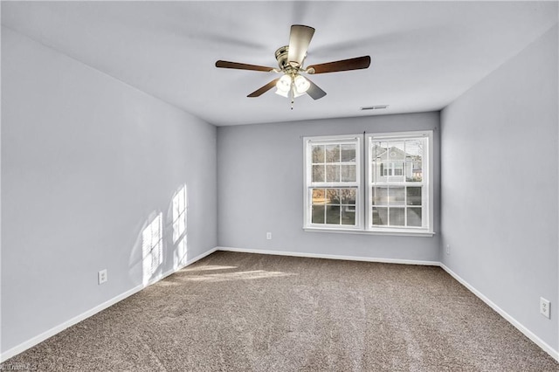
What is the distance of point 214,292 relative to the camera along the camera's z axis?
3.04 m

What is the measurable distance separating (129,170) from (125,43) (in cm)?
138

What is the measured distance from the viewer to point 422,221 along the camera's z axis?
408 centimetres

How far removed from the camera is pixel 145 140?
3.18m

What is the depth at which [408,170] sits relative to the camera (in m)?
4.12

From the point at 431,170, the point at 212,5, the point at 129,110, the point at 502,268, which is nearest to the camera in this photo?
the point at 212,5

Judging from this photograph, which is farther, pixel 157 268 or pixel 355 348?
pixel 157 268

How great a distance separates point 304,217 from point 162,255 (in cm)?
224

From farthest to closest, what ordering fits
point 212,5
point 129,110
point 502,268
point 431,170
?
point 431,170 > point 129,110 > point 502,268 > point 212,5

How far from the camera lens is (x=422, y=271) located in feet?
12.2

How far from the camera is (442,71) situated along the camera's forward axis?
2574mm

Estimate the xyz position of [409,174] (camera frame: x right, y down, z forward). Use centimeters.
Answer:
(203, -18, 412)

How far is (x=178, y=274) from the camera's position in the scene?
143 inches

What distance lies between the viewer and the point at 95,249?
8.26 feet

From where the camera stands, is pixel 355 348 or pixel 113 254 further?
pixel 113 254

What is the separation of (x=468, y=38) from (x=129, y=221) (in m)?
3.58

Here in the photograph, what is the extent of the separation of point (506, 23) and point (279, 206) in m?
3.50

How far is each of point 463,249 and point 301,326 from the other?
2315 millimetres

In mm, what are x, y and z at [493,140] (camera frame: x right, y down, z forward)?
(2116, -452, 2596)

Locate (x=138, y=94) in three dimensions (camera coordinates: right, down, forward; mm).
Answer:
(-1633, -1056, 3045)

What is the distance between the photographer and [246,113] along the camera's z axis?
13.2ft

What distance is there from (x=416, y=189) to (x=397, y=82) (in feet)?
6.30

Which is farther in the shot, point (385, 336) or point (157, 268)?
point (157, 268)
